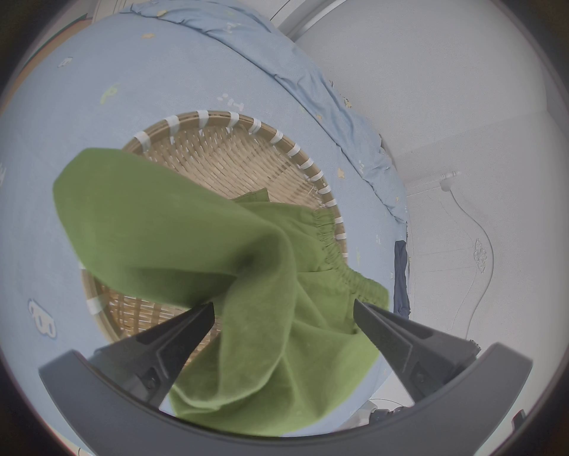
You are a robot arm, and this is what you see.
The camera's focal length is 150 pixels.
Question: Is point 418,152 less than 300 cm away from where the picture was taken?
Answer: yep

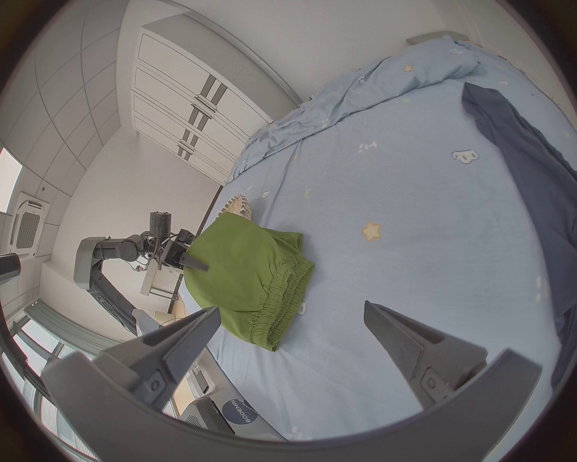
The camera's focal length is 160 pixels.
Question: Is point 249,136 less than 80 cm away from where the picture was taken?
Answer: nope

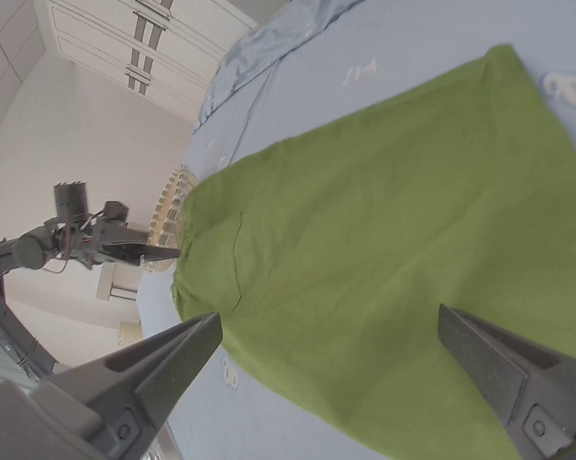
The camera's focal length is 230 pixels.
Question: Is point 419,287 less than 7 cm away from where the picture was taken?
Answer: nope

